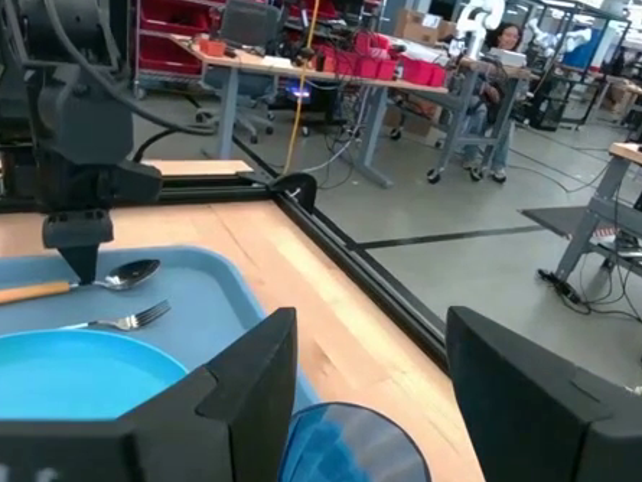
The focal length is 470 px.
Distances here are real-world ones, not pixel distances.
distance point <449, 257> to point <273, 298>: 224.9 cm
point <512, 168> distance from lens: 470.4 cm
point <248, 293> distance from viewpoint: 52.8 cm
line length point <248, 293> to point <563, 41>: 520.8 cm
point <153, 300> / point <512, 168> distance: 477.3 cm
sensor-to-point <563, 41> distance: 460.6 cm
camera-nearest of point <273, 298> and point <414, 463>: point <414, 463>
